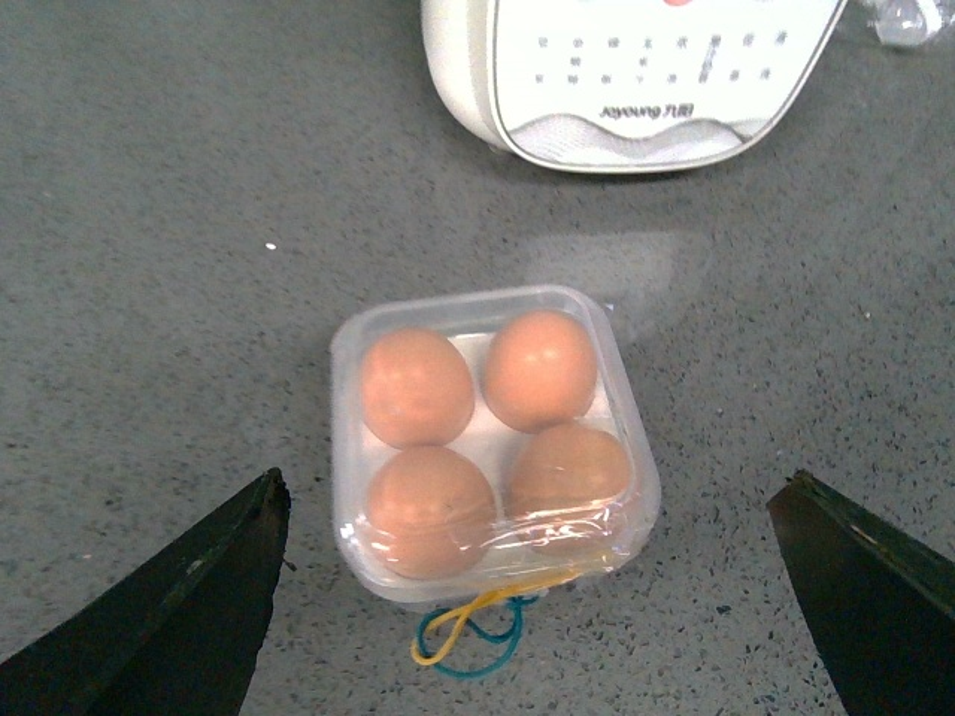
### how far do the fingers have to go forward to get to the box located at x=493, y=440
7.9 cm

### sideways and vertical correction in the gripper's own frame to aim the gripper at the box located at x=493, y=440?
0.4 cm to the left / 4.8 cm down

